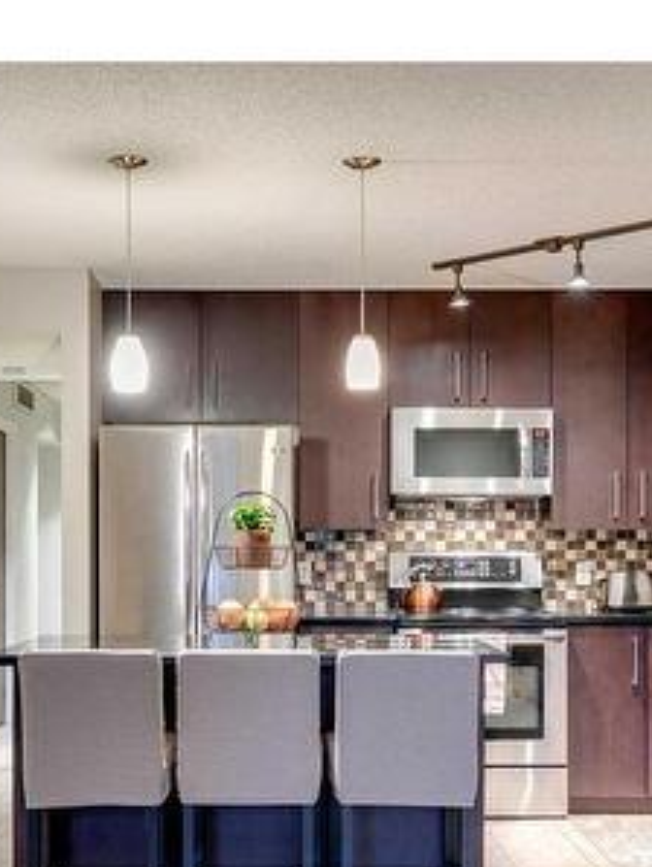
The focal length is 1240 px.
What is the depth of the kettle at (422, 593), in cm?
571.1
